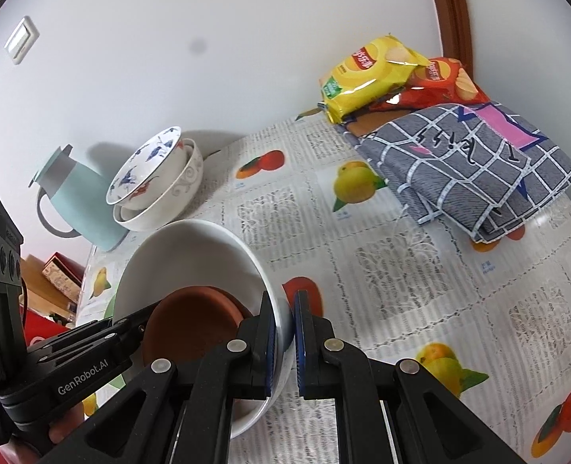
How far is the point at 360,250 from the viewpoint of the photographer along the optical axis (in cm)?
23.9

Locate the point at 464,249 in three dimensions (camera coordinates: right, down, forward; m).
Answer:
(0.175, 0.016, 0.192)

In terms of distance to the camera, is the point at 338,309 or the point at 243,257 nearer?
the point at 243,257

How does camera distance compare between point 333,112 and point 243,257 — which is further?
point 333,112

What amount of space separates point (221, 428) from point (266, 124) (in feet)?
1.609

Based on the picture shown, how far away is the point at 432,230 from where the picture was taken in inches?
8.44

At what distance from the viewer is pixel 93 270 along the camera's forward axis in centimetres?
41.2

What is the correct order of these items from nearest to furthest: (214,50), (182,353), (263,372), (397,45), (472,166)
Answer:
(263,372), (182,353), (472,166), (397,45), (214,50)

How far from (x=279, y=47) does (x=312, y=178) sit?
0.263 meters

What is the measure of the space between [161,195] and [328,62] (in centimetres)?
38.2

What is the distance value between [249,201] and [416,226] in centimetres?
21.2

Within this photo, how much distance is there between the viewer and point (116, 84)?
0.313 m

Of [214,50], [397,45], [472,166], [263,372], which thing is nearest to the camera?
[263,372]

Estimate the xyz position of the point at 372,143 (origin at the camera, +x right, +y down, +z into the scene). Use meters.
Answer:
(0.099, -0.102, 0.257)

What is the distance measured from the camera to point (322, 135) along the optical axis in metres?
0.370

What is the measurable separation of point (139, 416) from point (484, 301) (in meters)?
0.249

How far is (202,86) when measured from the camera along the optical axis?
374 mm

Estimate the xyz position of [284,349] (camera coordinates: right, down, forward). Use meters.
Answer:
(0.000, 0.048, 0.092)

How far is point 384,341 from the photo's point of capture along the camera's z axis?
182mm

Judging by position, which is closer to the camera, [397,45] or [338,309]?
[338,309]

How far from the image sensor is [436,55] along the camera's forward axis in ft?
1.198

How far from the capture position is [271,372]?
2.82 inches

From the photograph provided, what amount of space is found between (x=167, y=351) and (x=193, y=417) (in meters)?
0.088
